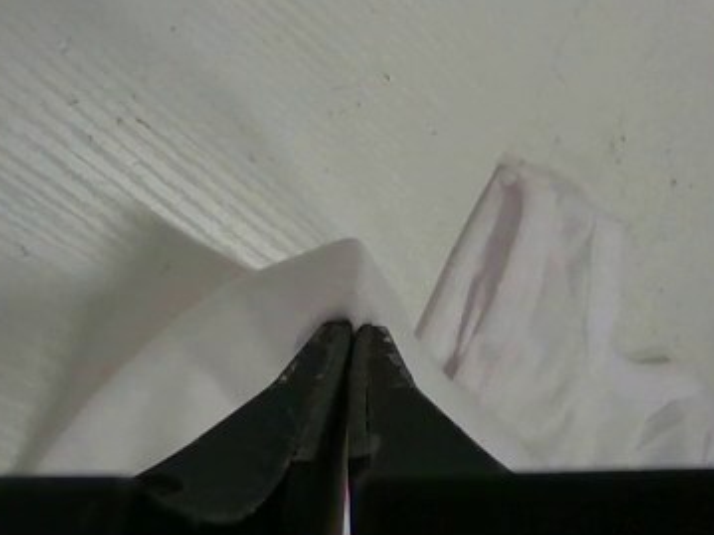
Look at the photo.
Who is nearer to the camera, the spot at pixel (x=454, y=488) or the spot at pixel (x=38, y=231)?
The spot at pixel (x=454, y=488).
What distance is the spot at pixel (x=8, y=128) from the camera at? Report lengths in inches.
6.5 inches.
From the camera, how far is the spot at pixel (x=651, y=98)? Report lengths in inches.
11.8 inches.
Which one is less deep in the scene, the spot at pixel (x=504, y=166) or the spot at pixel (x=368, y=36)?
The spot at pixel (x=368, y=36).
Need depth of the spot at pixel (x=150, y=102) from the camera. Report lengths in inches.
7.2 inches.
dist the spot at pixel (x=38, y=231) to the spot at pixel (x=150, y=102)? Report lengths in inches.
1.6 inches.
